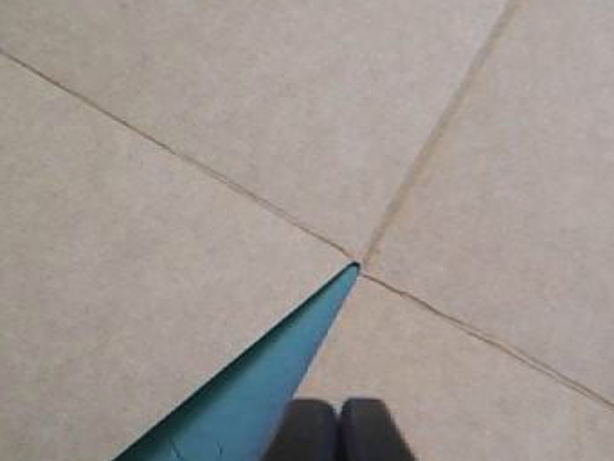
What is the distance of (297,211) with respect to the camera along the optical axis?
22.5 centimetres

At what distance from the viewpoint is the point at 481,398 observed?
0.217 m

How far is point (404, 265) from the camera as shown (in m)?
0.219

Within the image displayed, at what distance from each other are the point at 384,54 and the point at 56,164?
0.093m

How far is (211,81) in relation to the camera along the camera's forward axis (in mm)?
237

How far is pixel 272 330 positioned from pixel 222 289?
0.016 m

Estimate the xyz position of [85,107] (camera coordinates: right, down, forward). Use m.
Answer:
(-0.060, -0.033, 0.242)

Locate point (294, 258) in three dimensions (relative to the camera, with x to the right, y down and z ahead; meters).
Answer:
(-0.003, 0.007, 0.223)

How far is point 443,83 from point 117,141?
89mm

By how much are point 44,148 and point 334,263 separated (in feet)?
0.278

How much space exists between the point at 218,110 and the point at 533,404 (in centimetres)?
10.9

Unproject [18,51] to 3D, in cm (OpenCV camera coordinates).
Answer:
(-7.9, -4.9, 24.8)

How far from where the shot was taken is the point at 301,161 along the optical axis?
22.8cm

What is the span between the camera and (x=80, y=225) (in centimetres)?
23.4

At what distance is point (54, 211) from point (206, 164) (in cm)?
4.2

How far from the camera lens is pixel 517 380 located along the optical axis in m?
0.216

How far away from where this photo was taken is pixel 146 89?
0.239 m

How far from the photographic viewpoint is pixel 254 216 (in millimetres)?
227
